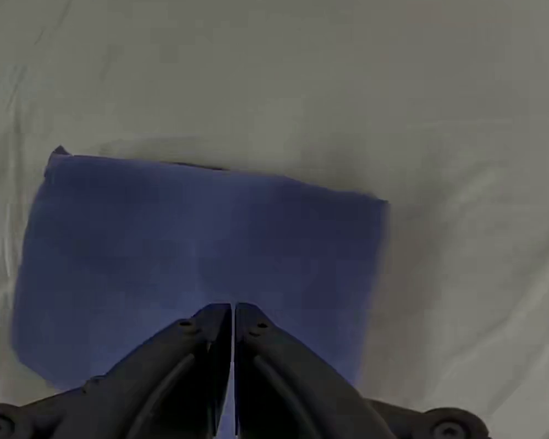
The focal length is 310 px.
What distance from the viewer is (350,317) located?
17.8 cm

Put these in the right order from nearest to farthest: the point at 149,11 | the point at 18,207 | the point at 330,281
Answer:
the point at 330,281, the point at 18,207, the point at 149,11

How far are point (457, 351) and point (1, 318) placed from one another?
1.120 feet

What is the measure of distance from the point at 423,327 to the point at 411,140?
13.5 centimetres

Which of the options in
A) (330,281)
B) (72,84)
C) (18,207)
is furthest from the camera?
(72,84)

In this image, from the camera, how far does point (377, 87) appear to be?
0.240 meters

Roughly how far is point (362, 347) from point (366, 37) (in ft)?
0.874

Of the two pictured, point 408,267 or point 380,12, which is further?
point 380,12

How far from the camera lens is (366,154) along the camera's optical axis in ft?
0.724

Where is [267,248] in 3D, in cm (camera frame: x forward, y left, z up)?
(18.6, 0.4, -1.7)

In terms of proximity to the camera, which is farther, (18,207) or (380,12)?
(380,12)

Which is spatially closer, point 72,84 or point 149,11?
point 72,84

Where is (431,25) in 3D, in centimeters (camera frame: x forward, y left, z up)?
(26.4, -17.5, 19.4)

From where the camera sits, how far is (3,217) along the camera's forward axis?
217mm

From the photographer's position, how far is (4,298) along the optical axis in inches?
7.58

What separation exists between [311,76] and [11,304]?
0.322 meters

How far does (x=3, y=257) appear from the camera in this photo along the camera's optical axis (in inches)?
8.04

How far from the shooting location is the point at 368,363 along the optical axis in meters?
0.179

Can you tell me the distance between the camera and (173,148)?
22.9 centimetres

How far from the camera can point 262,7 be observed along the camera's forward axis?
11.20 inches

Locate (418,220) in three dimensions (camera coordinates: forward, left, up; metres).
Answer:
(0.204, -0.100, -0.004)

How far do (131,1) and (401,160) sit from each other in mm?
382

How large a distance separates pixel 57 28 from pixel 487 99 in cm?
53.3
